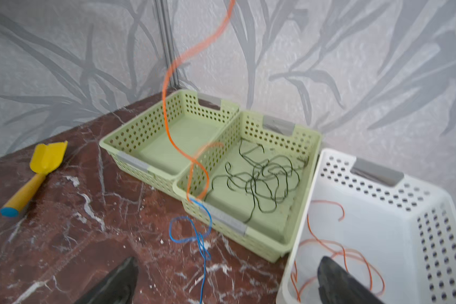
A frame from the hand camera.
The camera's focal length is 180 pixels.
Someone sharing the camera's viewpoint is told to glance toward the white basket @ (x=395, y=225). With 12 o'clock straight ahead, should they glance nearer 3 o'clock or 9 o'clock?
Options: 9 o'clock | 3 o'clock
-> 3 o'clock
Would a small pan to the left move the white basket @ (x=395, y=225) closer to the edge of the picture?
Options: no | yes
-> yes
